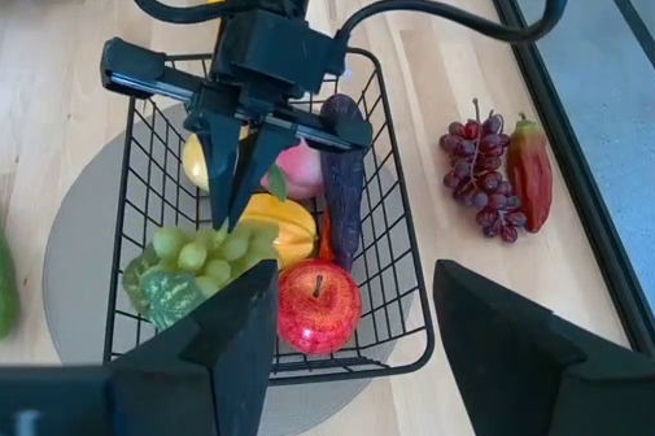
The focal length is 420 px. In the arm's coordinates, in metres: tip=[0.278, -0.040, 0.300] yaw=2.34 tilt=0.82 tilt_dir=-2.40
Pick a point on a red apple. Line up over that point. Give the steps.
Red apple: pixel (317, 304)
Where the gripper would land: (308, 382)
Offset right in the picture ≈ 0.005 m
Offset up in the picture ≈ 0.055 m
Picture right, in the arm's axes = (cos(yaw), sin(yaw)) = (cos(2.34), sin(2.34)) = (-0.696, 0.718)
Picture up, in the arm's axes = (-sin(yaw), cos(yaw)) = (-0.718, -0.696)
Move = offset right × picture right + offset up × picture up = 0.005 × (-0.696, 0.718) + 0.055 × (-0.718, -0.696) = (-0.043, -0.035) m
New position = tip + move = (0.278, -0.040) + (-0.043, -0.035) = (0.235, -0.075) m
Distance to move = √((-0.043)² + (-0.035)²) = 0.055 m
Lined up already (within 0.02 m)? 0.055 ≥ 0.02, so no
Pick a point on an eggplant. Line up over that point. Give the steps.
Eggplant: pixel (339, 173)
Where the gripper would land: (308, 382)
Offset right in the picture ≈ 0.025 m
Offset up in the picture ≈ 0.173 m
Picture right, in the arm's axes = (cos(yaw), sin(yaw)) = (cos(2.34), sin(2.34)) = (-0.696, 0.718)
Picture up, in the arm's axes = (-sin(yaw), cos(yaw)) = (-0.718, -0.696)
Move = offset right × picture right + offset up × picture up = 0.025 × (-0.696, 0.718) + 0.173 × (-0.718, -0.696) = (-0.142, -0.102) m
New position = tip + move = (0.278, -0.040) + (-0.142, -0.102) = (0.136, -0.142) m
Distance to move = √((-0.142)² + (-0.102)²) = 0.175 m
Lined up already (within 0.02 m)? 0.175 ≥ 0.02, so no
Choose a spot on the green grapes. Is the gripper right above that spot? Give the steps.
Green grapes: pixel (196, 252)
Where the gripper would land: (308, 382)
Offset right in the picture ≈ -0.075 m
Offset up in the picture ≈ 0.062 m
Picture right, in the arm's axes = (cos(yaw), sin(yaw)) = (cos(2.34), sin(2.34)) = (-0.696, 0.718)
Picture up, in the arm's axes = (-sin(yaw), cos(yaw)) = (-0.718, -0.696)
Move = offset right × picture right + offset up × picture up = -0.075 × (-0.696, 0.718) + 0.062 × (-0.718, -0.696) = (0.008, -0.097) m
New position = tip + move = (0.278, -0.040) + (0.008, -0.097) = (0.286, -0.137) m
Distance to move = √(0.008² + (-0.097)²) = 0.097 m
Lined up (within 0.02 m)? 0.097 ≥ 0.02, so no
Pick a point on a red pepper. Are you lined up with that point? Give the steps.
Red pepper: pixel (531, 173)
Where the gripper would land: (308, 382)
Offset right in the picture ≈ 0.243 m
Offset up in the picture ≈ 0.210 m
Picture right, in the arm's axes = (cos(yaw), sin(yaw)) = (cos(2.34), sin(2.34)) = (-0.696, 0.718)
Picture up, in the arm's axes = (-sin(yaw), cos(yaw)) = (-0.718, -0.696)
Move = offset right × picture right + offset up × picture up = 0.243 × (-0.696, 0.718) + 0.210 × (-0.718, -0.696) = (-0.320, 0.028) m
New position = tip + move = (0.278, -0.040) + (-0.320, 0.028) = (-0.042, -0.012) m
Distance to move = √((-0.320)² + 0.028²) = 0.321 m
Lined up (within 0.02 m)? 0.321 ≥ 0.02, so no
